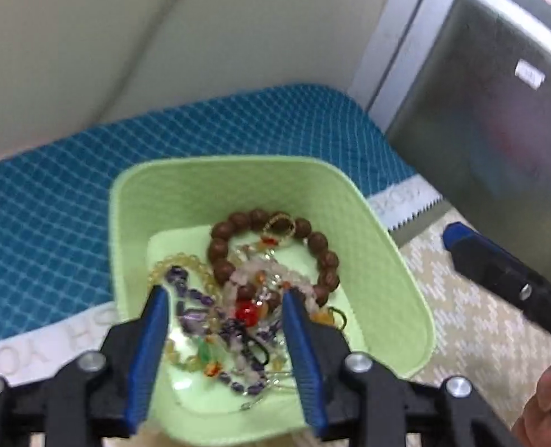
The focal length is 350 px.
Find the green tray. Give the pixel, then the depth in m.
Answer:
(387, 266), 0.227 m

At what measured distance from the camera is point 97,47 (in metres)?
0.217

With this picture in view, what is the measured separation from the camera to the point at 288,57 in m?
0.377

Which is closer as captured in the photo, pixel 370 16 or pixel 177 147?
pixel 177 147

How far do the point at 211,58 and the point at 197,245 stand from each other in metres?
0.190

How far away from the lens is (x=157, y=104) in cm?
30.3

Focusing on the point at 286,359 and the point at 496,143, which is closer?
the point at 286,359

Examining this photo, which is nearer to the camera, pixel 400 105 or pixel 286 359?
pixel 286 359

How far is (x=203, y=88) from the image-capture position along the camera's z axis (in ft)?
1.074

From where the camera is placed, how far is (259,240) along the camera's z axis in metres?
0.254

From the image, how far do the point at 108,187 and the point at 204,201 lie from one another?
0.263 ft

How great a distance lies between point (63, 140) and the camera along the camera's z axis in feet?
0.796

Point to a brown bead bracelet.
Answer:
(323, 249)

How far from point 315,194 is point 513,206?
1.157ft

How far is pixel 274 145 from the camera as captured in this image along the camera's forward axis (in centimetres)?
35.5

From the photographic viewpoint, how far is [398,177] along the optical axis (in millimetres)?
388

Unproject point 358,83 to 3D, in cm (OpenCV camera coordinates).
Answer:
(13.7, -21.9, 50.6)

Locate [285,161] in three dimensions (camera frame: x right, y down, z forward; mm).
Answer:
(8, -46, 253)

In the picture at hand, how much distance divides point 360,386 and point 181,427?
87 millimetres
